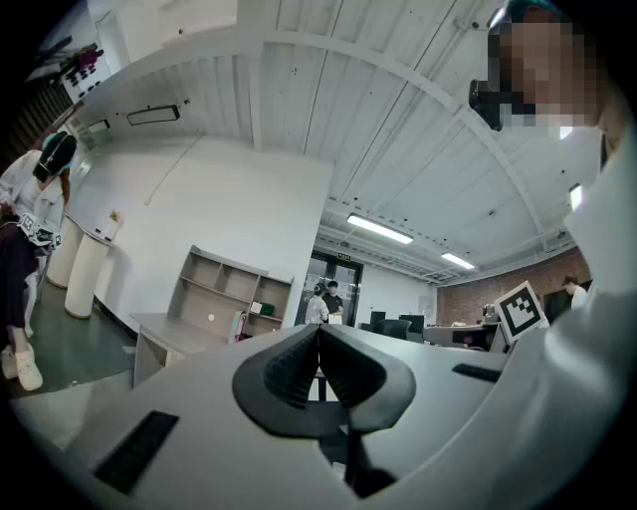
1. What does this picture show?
A fisheye view of a bright indoor workspace with a dark gripper in front, a grey desk with shelves against a white wall, and several people around the room.
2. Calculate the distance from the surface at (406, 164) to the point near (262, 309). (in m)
2.24 m.
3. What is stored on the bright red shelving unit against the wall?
The shelving unit is not bright red but greyish, and it holds a few small items, including something green.
